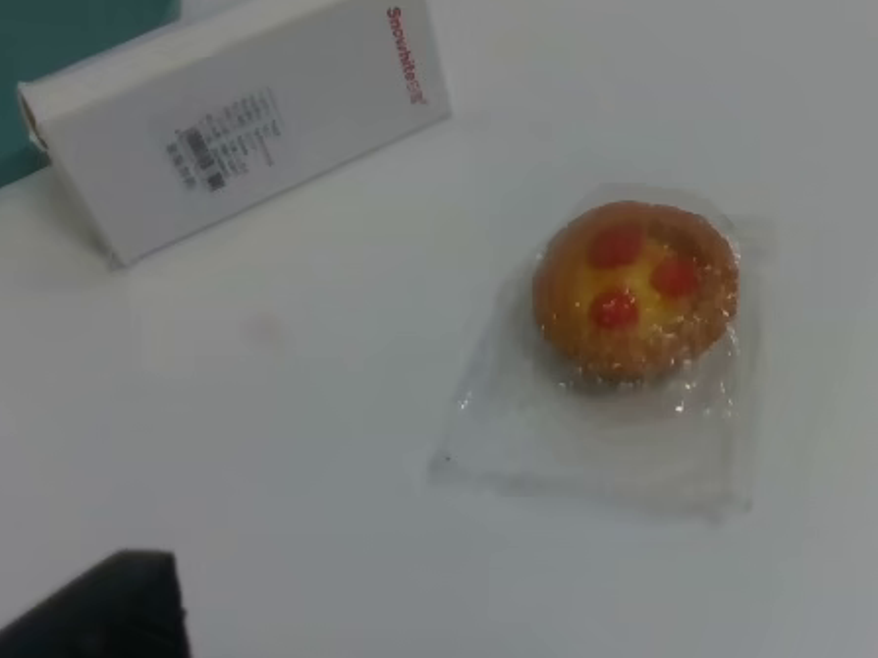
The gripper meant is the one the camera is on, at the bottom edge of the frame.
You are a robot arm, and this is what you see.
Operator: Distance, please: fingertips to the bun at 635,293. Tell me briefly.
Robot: Distance from the fingertips to the bun at 635,293: 0.300 m.
